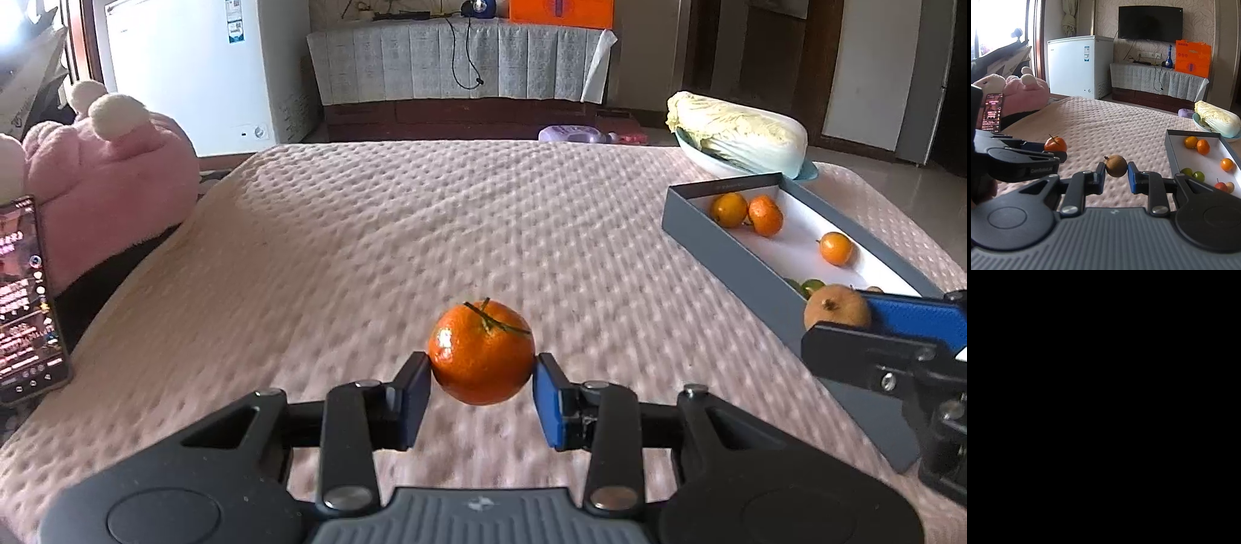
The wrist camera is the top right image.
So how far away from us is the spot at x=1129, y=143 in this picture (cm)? 40.3 centimetres.
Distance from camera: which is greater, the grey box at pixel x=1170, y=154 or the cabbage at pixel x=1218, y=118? The cabbage.
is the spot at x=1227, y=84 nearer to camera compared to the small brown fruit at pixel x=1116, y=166 No.
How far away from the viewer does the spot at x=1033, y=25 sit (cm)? 170.2 centimetres.
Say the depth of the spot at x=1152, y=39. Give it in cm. 171.2 centimetres.
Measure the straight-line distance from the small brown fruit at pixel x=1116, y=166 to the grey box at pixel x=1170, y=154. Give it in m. 0.235 metres.
